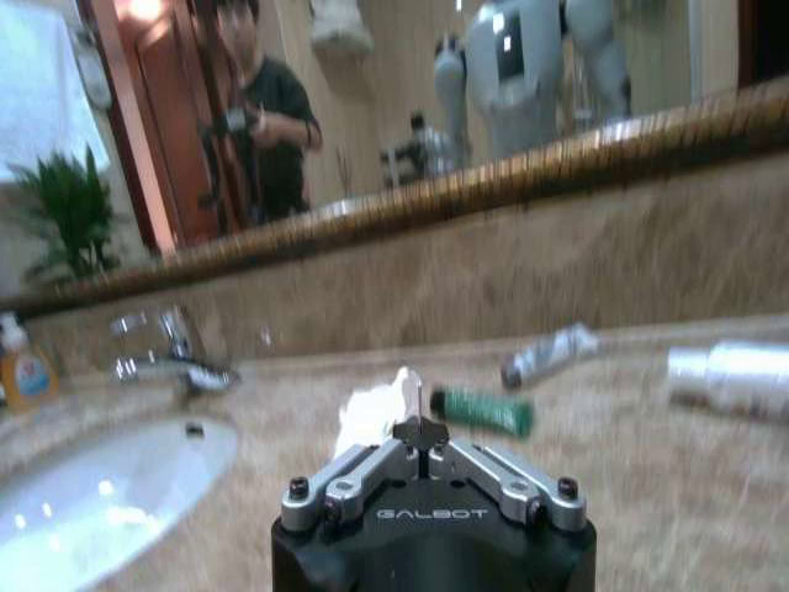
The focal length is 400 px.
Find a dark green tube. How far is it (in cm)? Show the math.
Location: (483, 410)
Edge pixels: (430, 399), (532, 421)
Size in pixels = sqrt((532 - 430)^2 + (421 - 399)^2) = 104 px
Actual size ≈ 10.1 cm
Depth = focal length * actual size / size in pixels = 400 * 10.1 / 104 = 38.8 cm
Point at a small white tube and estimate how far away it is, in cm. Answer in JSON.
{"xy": [547, 354], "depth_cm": 44.3}
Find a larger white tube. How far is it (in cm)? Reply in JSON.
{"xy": [729, 375], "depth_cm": 31.6}
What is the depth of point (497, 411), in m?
0.383
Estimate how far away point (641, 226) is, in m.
0.443
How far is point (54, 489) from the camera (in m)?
0.587
